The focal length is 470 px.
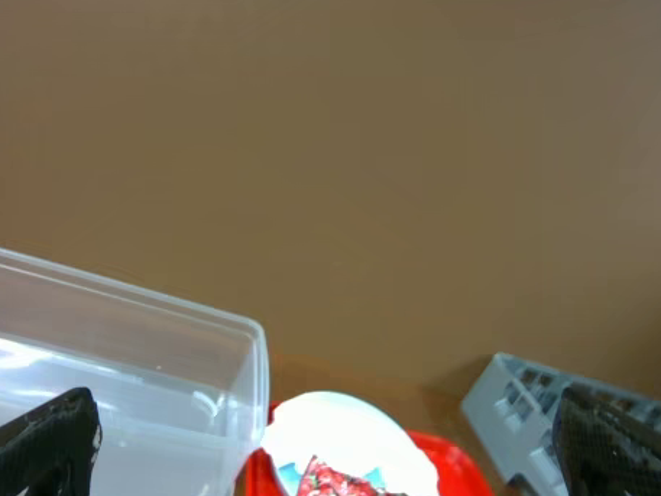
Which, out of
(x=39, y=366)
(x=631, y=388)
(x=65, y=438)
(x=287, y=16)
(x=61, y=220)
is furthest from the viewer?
(x=631, y=388)

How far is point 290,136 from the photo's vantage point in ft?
1.88

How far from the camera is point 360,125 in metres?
0.58

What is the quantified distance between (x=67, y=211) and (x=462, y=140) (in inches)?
19.81

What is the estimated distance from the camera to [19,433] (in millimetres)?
73

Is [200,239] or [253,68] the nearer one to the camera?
[253,68]

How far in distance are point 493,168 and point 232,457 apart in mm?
473

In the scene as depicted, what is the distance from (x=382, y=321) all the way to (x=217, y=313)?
10.74 inches

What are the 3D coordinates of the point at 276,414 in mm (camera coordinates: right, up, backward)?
(-56, -174, -491)

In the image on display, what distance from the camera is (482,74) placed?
57.1cm

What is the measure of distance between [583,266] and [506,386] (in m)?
0.21

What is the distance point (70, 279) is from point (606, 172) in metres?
0.68

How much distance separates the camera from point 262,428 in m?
0.37

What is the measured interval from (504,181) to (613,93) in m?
0.17

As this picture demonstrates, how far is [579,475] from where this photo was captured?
0.284 ft

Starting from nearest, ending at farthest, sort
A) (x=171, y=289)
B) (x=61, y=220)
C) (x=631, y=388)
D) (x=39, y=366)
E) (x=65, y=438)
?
(x=65, y=438), (x=39, y=366), (x=61, y=220), (x=171, y=289), (x=631, y=388)

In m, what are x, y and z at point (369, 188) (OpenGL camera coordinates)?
(0.051, 0.077, -0.610)

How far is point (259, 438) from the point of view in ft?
1.18

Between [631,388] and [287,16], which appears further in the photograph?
[631,388]

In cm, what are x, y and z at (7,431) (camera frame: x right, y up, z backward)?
(-5.0, -2.9, -7.3)

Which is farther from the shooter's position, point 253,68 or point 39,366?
point 253,68

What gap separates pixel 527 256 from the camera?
0.68 metres

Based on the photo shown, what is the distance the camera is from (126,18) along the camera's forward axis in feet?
1.65
